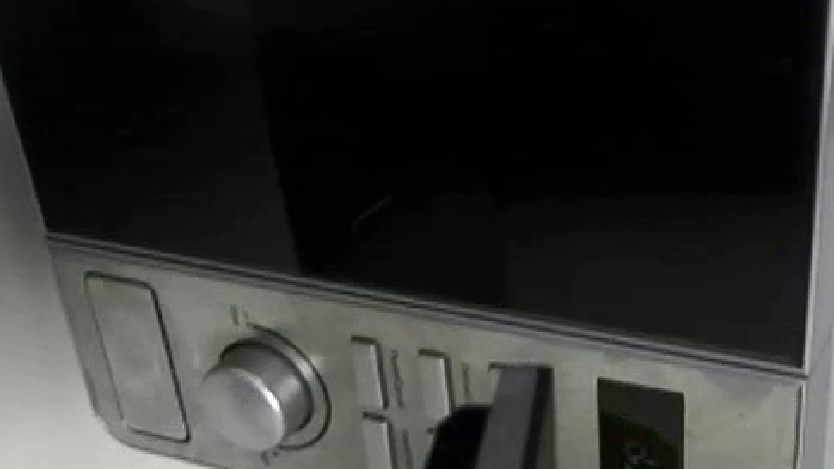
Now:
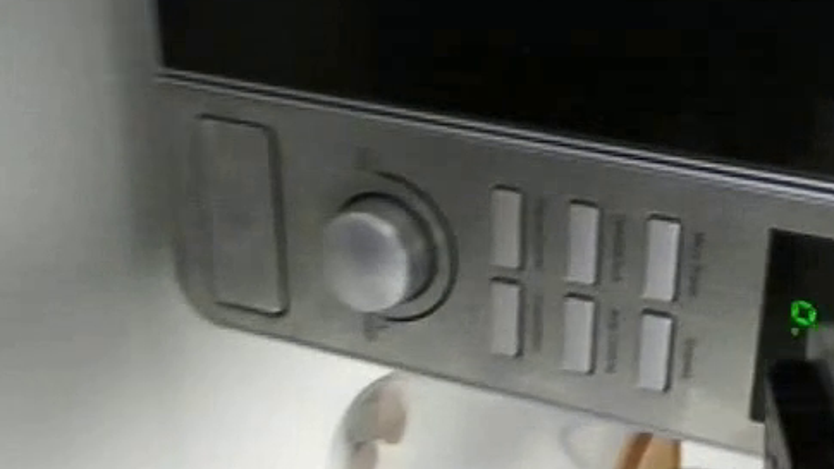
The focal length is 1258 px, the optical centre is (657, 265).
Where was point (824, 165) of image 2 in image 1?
[634, 323]
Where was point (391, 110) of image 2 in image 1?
[250, 270]
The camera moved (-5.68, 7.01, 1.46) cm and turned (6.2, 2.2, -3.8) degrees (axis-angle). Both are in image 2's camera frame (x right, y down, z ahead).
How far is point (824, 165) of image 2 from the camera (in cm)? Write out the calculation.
In image 1: (634, 323)
Lens distortion: small
Without the rotation = (634, 323) rotated by (-6.2, -2.2, 3.8) degrees = (577, 457)
Disparity in y = 457 - 165 = 292 px
Pixels from centre = 457 - 265 = 192 px
Depth = (focal length * move down - pixels from centre * move ahead) / disparity = (1258 * 7.01 - 192 * 1.46) / 292 = (8818.58 - 280.32) / 292 = 8538.26 / 292 = 29.2 cm
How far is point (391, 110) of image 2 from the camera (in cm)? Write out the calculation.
In image 1: (250, 270)
Lens distortion: small
Without the rotation = (250, 270) rotated by (-6.2, -2.2, 3.8) degrees = (190, 378)
Disparity in y = 378 - 110 = 268 px
Pixels from centre = 378 - 265 = 113 px
Depth = (focal length * move down - pixels from centre * move ahead) / disparity = (1258 * 7.01 - 113 * 1.46) / 268 = (8818.58 - 164.98) / 268 = 8653.6 / 268 = 32.3 cm
